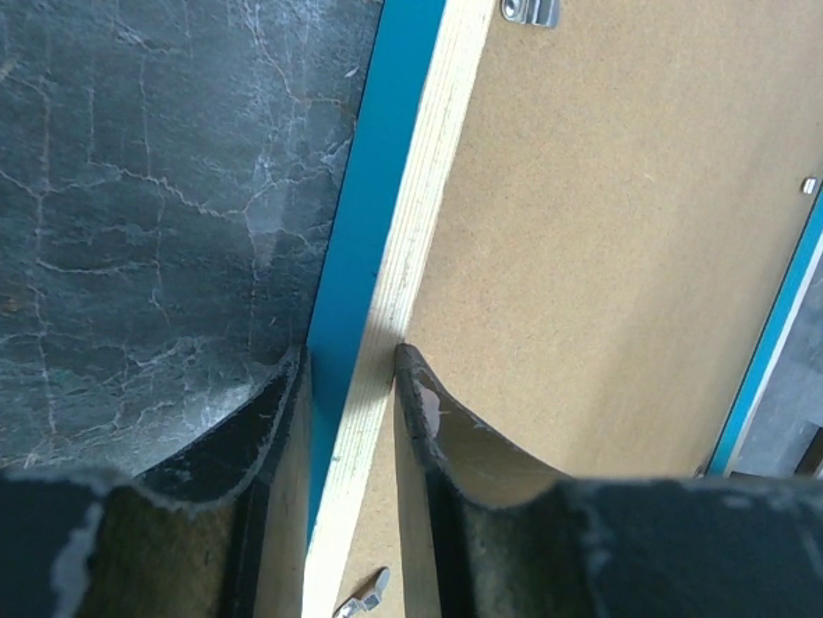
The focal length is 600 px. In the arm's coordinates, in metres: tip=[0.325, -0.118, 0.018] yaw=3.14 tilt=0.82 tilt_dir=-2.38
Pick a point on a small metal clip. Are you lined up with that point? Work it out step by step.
Small metal clip: at (530, 7)
Where the gripper would land if it went straight down: (353, 360)
Gap right in the image ~ 0.055 m
Gap up in the image ~ 0.082 m
Image right, in the arm's axes = (cos(yaw), sin(yaw)) = (cos(3.14), sin(3.14)) = (-1.000, 0.002)
Image up, in the arm's axes = (-sin(yaw), cos(yaw)) = (-0.002, -1.000)
Move = gap right * image right + gap up * image up = 0.055 * (-1.000, 0.002) + 0.082 * (-0.002, -1.000) = (-0.055, -0.082) m
Goal = tip + move = (0.325, -0.118) + (-0.055, -0.082) = (0.270, -0.200) m
Distance to move = sqrt((-0.055)**2 + (-0.082)**2) = 0.099 m
Lined up (within 0.02 m)? 0.099 >= 0.02, so no
